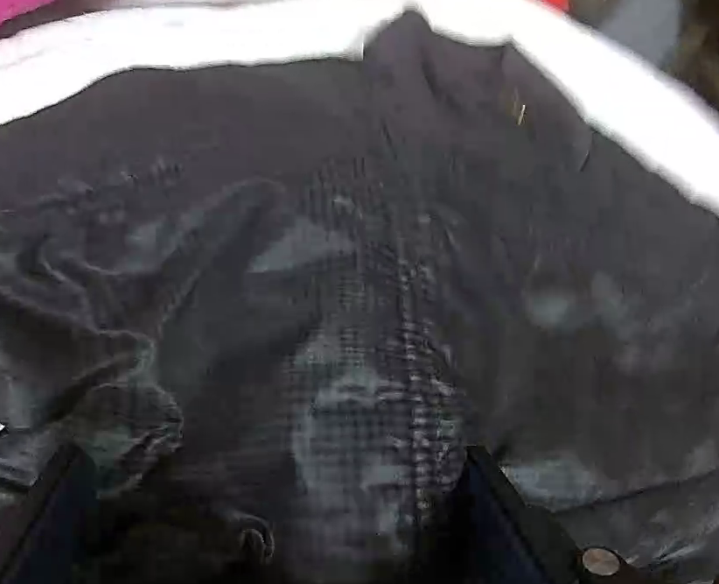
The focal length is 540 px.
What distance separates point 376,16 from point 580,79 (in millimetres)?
219

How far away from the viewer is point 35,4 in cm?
20.5

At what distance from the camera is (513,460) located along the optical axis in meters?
0.15

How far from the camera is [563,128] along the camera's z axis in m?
0.31

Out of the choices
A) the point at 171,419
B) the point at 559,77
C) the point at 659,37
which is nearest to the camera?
the point at 171,419

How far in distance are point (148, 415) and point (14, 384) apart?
0.123ft

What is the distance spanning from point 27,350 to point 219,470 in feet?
0.20

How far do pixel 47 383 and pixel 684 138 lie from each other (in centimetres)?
63.8

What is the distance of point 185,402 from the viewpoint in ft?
0.41

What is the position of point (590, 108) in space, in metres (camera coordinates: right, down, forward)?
(0.210, -0.160, 0.427)

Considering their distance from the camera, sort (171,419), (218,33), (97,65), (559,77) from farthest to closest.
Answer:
(559,77) → (218,33) → (97,65) → (171,419)

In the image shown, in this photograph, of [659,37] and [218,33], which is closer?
[218,33]

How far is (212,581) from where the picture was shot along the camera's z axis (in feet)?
0.34

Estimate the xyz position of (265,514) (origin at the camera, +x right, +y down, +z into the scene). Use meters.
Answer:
(-0.020, 0.051, 0.115)

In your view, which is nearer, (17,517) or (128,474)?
(17,517)

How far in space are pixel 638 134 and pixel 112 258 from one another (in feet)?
1.55

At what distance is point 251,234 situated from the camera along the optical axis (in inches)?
6.50

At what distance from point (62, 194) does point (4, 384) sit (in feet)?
0.22

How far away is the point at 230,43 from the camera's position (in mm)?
293

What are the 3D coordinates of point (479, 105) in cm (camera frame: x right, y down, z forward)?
(7.1, -10.4, 28.8)

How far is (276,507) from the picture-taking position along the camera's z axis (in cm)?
11.6

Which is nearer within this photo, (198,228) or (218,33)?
(198,228)

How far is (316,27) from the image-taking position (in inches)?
13.08
